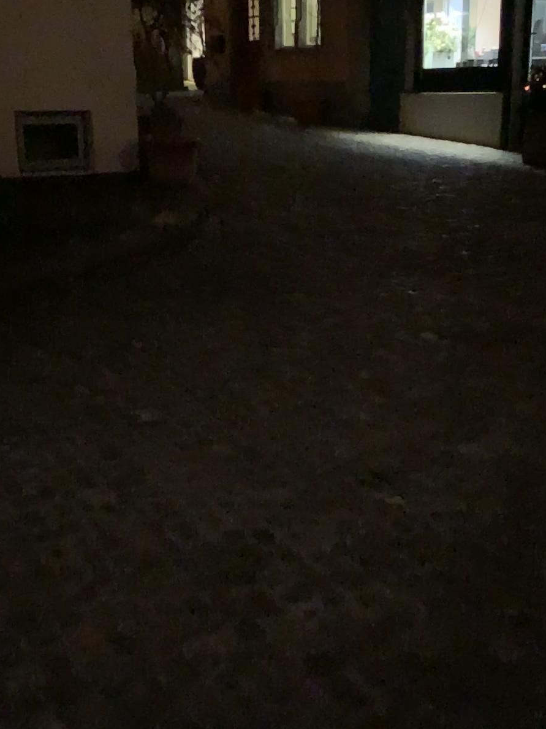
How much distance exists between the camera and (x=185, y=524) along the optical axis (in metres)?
2.94

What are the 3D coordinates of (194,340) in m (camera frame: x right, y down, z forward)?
(-0.39, -0.11, 4.80)

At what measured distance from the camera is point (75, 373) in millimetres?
4283

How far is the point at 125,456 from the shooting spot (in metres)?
3.42

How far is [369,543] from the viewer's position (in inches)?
112

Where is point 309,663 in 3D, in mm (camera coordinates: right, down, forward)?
(86, 702, 2281)

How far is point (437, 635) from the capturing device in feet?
7.85

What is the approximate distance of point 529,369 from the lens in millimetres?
4420

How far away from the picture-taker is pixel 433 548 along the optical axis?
2815mm

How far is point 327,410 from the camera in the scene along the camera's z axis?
153 inches

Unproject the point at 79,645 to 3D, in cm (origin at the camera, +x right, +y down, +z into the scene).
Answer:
(-47, 67, 233)

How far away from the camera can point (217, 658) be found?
90.3 inches
